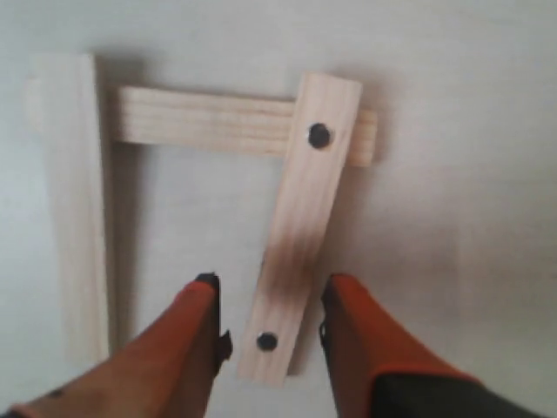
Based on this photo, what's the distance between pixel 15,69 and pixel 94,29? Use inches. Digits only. 1.2
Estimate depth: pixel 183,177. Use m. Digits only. 0.143
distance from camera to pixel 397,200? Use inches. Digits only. 5.6
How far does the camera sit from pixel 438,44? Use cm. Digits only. 13.2
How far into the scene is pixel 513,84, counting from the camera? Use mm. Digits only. 134
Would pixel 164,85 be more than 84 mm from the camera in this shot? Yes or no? yes
